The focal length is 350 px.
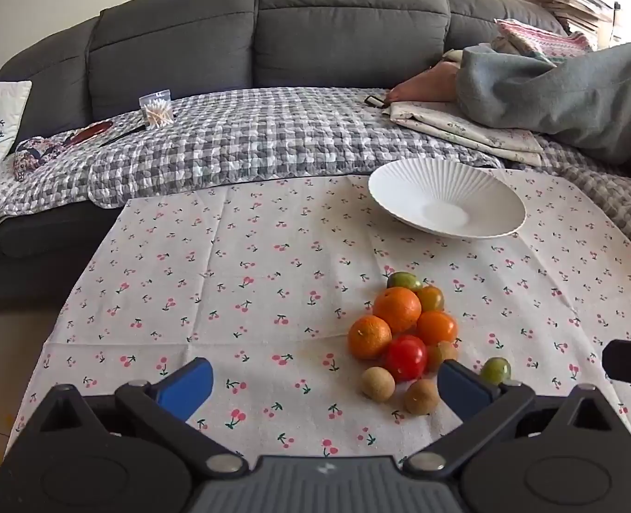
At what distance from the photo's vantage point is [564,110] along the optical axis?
20.53 inches

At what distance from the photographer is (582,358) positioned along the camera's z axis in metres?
0.257

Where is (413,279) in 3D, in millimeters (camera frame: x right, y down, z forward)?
(97, 22, 333)

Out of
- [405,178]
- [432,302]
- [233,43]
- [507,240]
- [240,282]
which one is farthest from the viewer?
[233,43]

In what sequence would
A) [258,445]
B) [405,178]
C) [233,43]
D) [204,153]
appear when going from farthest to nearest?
[233,43] > [204,153] > [405,178] > [258,445]

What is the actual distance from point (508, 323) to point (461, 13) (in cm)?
109.1

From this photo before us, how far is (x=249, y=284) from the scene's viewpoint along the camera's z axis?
1.217 feet

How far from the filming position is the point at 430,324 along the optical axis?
0.287 meters

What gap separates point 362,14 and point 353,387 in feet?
3.395

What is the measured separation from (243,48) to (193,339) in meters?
0.955

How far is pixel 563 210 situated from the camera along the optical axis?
0.455 meters

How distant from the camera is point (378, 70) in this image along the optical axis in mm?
903

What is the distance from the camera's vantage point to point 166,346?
0.305 m

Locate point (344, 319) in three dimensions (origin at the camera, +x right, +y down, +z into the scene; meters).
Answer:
(0.027, 0.060, 0.324)

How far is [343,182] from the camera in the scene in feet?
1.761

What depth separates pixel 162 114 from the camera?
670mm

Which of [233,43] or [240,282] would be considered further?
[233,43]

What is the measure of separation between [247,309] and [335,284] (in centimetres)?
9.5

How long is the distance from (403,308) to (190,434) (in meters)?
0.247

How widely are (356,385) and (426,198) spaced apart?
0.315 meters

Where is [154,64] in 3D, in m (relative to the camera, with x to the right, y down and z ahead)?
(-0.516, -0.622, 0.892)

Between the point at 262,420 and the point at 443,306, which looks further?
the point at 443,306

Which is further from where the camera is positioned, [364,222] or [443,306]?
[364,222]
